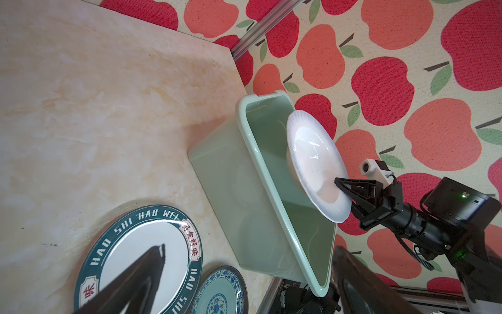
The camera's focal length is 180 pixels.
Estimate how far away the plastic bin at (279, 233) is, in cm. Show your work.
Actual span ≈ 30.3 cm
Opposite edges: (235, 115), (294, 280)
Span in pixels = √((294 - 235)² + (280 - 115)²) = 175 px
Depth = focal length · actual span / span in pixels = 180 · 30.3 / 175 = 31.2 cm
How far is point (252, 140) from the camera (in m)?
0.28
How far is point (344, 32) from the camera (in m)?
0.54
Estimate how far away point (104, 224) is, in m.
0.26
